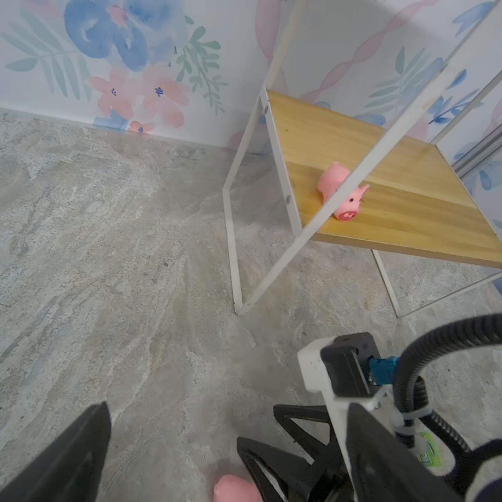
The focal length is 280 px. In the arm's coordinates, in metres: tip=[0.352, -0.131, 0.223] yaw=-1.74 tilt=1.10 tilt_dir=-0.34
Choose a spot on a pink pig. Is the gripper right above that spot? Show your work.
Pink pig: pixel (328, 178)
Spot straight below the gripper: (150, 450)
Error right in the picture ≈ 0.111 m
Error up in the picture ≈ 0.185 m
Picture right, in the arm's axes = (cos(yaw), sin(yaw)) = (cos(-1.74), sin(-1.74)) = (-0.168, -0.986)
Picture up, in the arm's axes = (-sin(yaw), cos(yaw)) = (0.986, -0.168)
Move = error right × picture right + error up × picture up = 0.111 × (-0.168, -0.986) + 0.185 × (0.986, -0.168) = (0.164, -0.141) m
New position = tip + move = (0.352, -0.131) + (0.164, -0.141) = (0.516, -0.272) m
Distance to move = √(0.164² + (-0.141)²) = 0.216 m
Lined up (within 0.02 m)? 0.216 ≥ 0.02, so no
